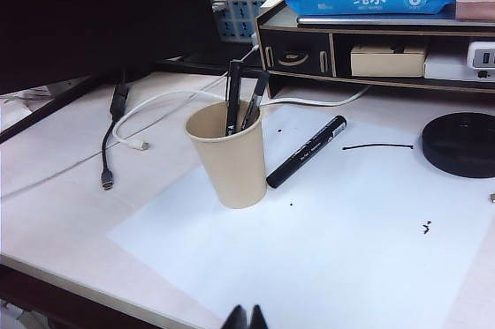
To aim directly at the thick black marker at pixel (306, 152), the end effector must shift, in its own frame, down.
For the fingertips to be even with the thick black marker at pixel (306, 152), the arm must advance 0.329 metres.
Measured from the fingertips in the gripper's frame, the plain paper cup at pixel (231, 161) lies 0.049 metres to the left, 0.117 metres down and 0.249 metres forward.
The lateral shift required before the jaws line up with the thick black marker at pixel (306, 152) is 0.023 metres to the right.
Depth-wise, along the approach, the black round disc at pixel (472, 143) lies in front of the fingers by 0.322 metres.
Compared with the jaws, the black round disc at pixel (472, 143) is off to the right.
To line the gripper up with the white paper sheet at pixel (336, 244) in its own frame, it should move 0.047 metres to the right and 0.171 metres down.
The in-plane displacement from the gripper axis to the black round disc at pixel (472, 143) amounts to 0.202 metres to the right and 0.137 metres down.
